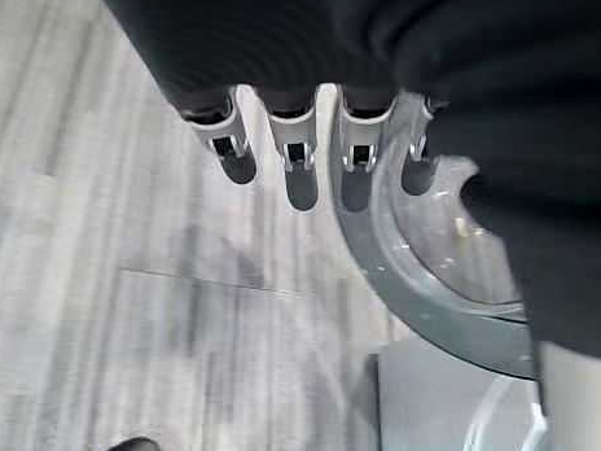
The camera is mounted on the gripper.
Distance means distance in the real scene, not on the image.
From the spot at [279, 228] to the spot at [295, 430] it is 351 millimetres.
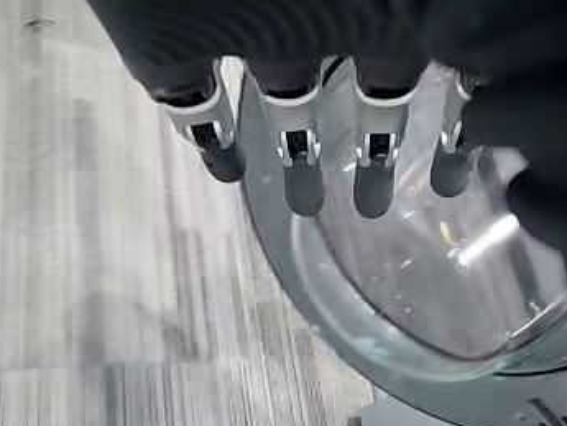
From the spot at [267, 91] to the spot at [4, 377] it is 582 millimetres.
